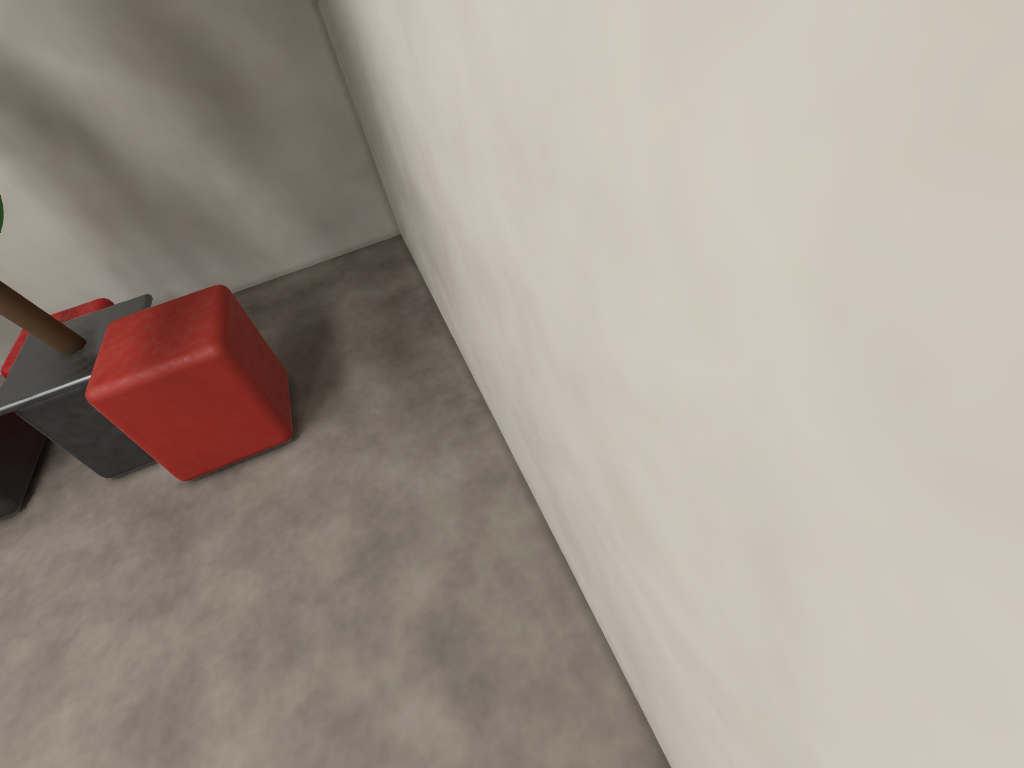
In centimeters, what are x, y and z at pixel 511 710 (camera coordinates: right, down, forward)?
(-0.1, 95.9, 148.7)

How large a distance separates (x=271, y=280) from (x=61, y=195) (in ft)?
3.69

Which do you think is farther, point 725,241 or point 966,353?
point 725,241

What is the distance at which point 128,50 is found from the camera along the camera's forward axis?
2506 millimetres

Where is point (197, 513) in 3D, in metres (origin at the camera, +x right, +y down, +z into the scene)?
(-1.360, 0.560, 2.190)

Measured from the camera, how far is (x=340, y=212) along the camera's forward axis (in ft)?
11.06

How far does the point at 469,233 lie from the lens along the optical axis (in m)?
1.11

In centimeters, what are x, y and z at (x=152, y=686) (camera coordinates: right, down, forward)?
(-121.5, 102.3, 171.2)

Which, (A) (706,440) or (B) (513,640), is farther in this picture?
(B) (513,640)

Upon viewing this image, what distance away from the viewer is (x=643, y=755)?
1364 mm

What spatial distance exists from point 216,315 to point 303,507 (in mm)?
877

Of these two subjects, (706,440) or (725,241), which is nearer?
(725,241)

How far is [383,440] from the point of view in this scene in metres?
2.30

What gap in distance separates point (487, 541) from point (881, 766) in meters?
1.57

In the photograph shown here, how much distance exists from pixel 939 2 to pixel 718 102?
11.5cm

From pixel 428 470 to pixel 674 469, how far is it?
1715mm

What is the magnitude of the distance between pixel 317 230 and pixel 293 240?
0.17m

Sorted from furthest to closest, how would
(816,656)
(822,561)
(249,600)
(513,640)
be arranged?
(249,600) > (513,640) > (816,656) > (822,561)

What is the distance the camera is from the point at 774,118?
243mm

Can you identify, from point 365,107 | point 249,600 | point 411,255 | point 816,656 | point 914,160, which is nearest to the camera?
point 914,160

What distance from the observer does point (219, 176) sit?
2.99 metres

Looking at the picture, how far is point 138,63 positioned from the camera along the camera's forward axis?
2.55m

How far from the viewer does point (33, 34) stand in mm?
2355
